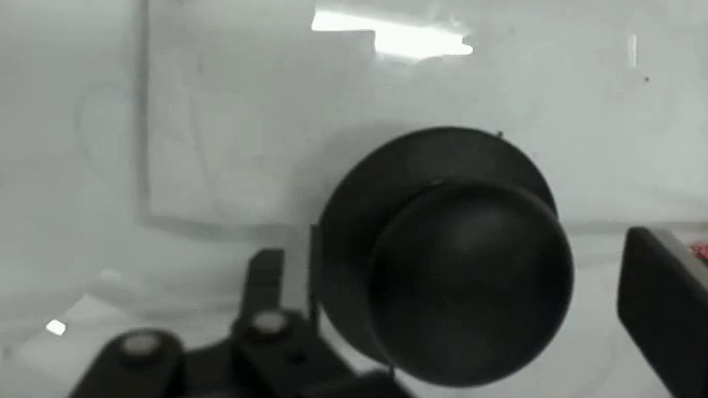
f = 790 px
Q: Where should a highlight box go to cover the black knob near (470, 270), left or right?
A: Right
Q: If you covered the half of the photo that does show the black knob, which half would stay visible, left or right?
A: Left
